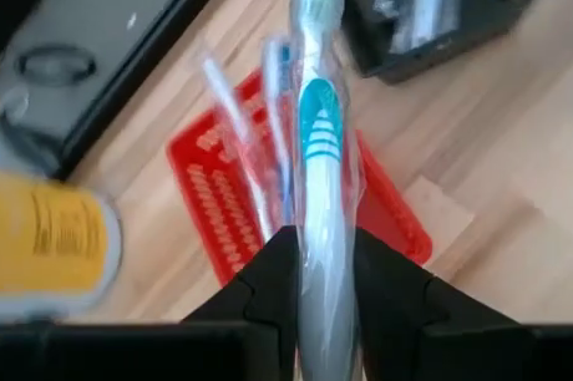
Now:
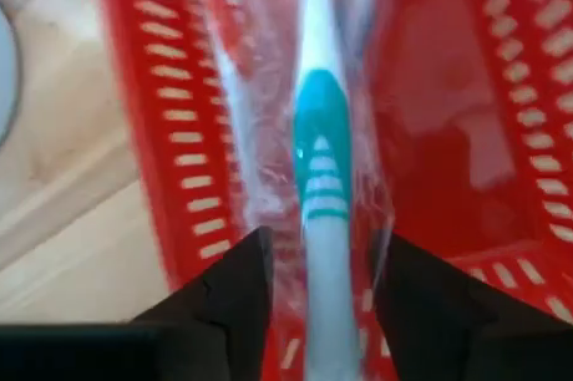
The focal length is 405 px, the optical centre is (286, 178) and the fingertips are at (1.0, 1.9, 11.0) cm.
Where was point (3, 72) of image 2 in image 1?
[114, 238]
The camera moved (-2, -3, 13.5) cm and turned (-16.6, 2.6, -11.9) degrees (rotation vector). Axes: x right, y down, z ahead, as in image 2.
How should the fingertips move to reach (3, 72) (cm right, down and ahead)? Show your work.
In image 1: (114, 238)
Lens distortion: small
Corrected for the turn = (114, 238) rotated by (16.6, -2.6, 11.9) degrees = (93, 80)
Shift in x = 93 - 3 = 90 px
Pixels from centre = 93 - 286 = -193 px
Depth = (focal length · move right - pixels from centre · move ahead) / shift = (405 · (-2) - (-193) · 13.5) / 90 = (-810 - (-2605.5)) / 90 = 1795.5 / 90 = 19.9 cm
Right of the camera ≈ -14.1 cm
Down from the camera ≈ -5.3 cm
From the fingertips = (right, down, depth) - fingertips = (-14.1, -5.3, 19.9) - (1.0, 1.9, 11.0) = (-15.1, -7.2, 8.9) cm
Would the fingertips close on that exact spot? no
